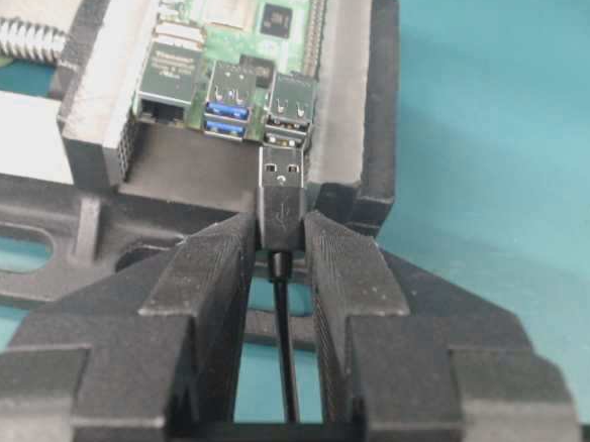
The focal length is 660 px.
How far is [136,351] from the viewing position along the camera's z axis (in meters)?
0.08

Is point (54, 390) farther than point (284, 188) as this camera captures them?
No

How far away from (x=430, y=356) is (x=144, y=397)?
34mm

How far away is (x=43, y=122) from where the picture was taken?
0.722 ft

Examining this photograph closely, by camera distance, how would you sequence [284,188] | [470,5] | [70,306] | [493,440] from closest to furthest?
[493,440] < [70,306] < [284,188] < [470,5]

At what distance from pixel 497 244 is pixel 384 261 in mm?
172

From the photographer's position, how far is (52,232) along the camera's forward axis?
0.22 m

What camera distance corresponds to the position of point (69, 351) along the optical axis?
0.08 metres

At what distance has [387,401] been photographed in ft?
0.24

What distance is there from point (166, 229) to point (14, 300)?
0.05 metres

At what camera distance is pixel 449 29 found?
334 millimetres

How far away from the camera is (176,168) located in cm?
21.8

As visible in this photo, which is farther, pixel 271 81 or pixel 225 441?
pixel 271 81

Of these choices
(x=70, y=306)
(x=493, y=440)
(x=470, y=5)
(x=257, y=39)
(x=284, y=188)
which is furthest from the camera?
(x=470, y=5)

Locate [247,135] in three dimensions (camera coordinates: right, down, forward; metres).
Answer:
(-0.015, -0.027, 0.205)

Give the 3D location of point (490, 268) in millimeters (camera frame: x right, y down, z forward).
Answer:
(78, 19, 265)

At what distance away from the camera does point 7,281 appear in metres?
0.21

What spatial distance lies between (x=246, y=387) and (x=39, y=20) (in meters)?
0.16

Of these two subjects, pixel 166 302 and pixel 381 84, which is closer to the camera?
pixel 166 302

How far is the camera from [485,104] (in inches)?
12.27

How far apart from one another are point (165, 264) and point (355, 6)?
0.561ft

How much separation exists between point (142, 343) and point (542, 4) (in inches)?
13.47

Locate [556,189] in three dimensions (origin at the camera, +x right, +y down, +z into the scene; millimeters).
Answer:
(116, -14, 293)
